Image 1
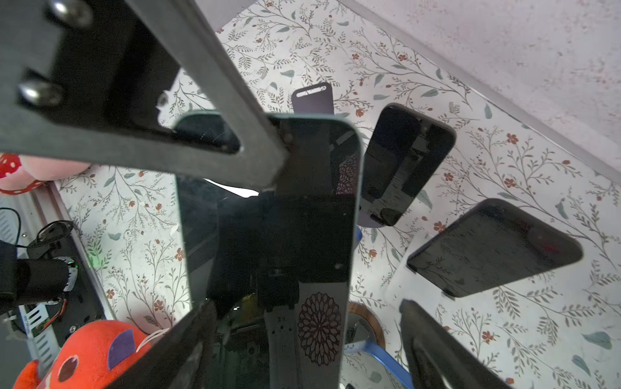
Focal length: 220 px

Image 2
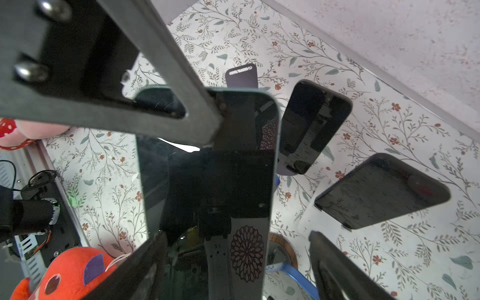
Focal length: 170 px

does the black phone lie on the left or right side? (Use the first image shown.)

Right

